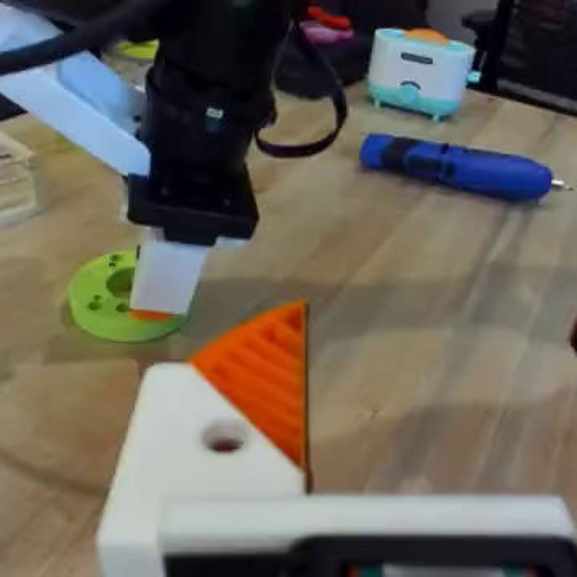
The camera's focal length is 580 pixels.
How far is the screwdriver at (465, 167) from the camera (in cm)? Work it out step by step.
Real size ~ 4.1 cm
Opposite edges: (461, 188), (470, 149)
Size in the image = sqrt((470 - 461)**2 + (188 - 149)**2) = 40 px
Distance = focal length * real size / size in the image = 580 * 4.1 / 40 = 59.5 cm
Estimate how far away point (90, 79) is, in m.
0.286
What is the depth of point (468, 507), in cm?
10.6
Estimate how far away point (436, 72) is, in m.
0.758
